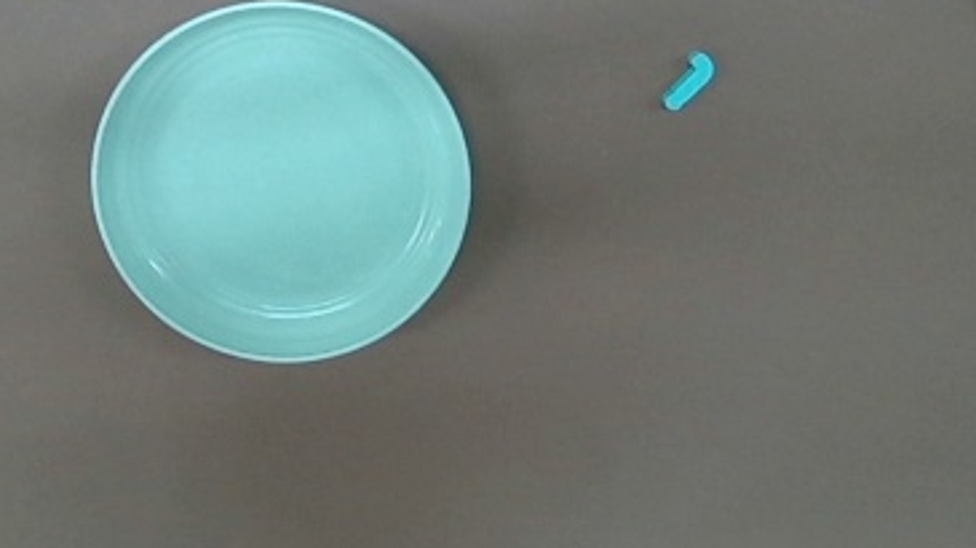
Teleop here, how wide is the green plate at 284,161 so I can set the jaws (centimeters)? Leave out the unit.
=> 19.7
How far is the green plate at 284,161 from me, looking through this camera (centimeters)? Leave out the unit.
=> 55.7
